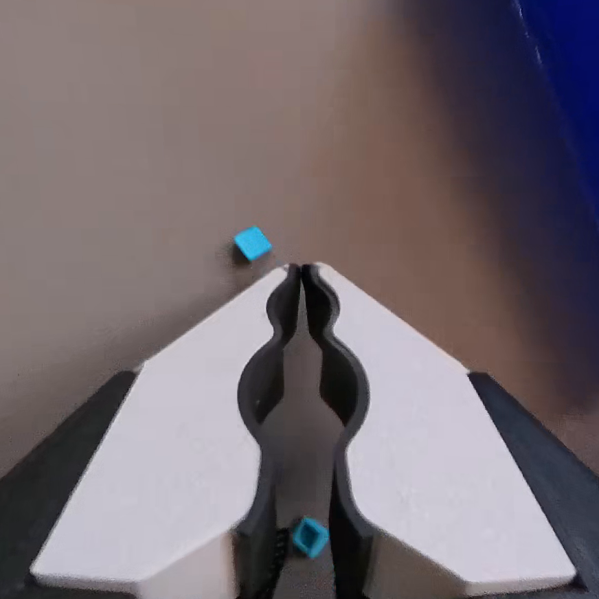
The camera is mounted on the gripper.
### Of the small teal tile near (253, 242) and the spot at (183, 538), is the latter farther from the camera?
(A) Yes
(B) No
(B) No

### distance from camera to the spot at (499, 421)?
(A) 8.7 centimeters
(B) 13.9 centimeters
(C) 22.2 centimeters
(A) 8.7 centimeters

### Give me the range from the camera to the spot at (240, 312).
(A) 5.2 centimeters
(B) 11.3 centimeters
(B) 11.3 centimeters

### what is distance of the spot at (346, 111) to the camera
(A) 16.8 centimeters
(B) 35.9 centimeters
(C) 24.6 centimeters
(A) 16.8 centimeters

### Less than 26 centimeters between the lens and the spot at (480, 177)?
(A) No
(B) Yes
(B) Yes

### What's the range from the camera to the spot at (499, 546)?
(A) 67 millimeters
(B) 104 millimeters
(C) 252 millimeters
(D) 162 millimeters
(A) 67 millimeters

